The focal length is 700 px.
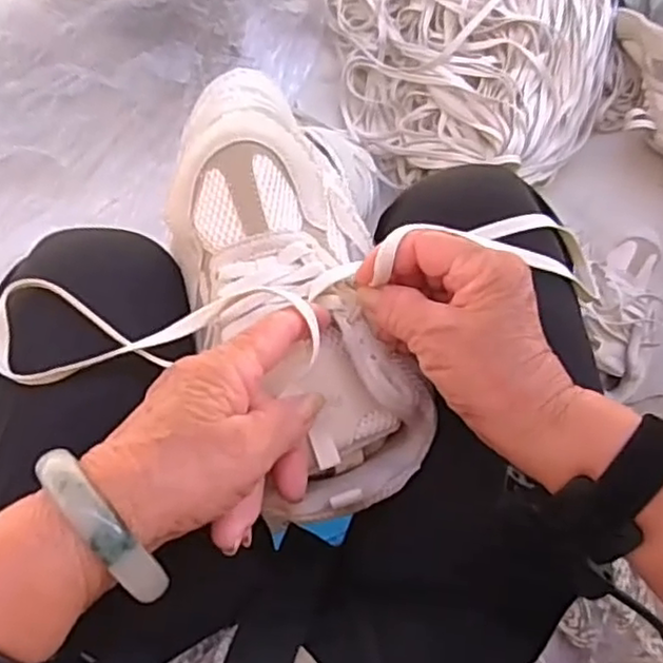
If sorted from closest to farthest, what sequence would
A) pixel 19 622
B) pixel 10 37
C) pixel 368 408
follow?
pixel 19 622
pixel 368 408
pixel 10 37

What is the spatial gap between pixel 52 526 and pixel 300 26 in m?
0.626

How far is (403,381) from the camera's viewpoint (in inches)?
13.57

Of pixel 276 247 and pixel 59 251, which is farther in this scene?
pixel 59 251

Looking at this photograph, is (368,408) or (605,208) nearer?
(368,408)

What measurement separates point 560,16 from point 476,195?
46.3cm

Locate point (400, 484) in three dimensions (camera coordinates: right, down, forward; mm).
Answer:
(37, 80, 362)

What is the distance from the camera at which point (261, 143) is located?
36.6cm

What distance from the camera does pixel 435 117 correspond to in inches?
30.24

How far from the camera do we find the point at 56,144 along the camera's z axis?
1.966 ft

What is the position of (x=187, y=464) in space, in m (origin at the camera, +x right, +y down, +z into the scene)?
(-0.051, 0.048, 0.255)

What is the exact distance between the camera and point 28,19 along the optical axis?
581 millimetres

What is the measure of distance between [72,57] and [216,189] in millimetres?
311

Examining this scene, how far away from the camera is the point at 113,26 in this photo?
58.9 cm

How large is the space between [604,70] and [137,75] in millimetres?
519

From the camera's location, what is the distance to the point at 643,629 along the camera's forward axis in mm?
345

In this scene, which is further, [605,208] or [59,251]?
[605,208]

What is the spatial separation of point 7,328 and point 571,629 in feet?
1.004

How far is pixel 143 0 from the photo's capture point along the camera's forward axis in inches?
23.21

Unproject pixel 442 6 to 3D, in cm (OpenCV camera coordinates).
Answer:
(12.5, -36.0, 78.6)

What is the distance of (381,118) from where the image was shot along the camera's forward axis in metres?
0.825

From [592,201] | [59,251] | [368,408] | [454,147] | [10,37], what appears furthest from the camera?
[592,201]

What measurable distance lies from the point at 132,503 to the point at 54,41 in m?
0.472
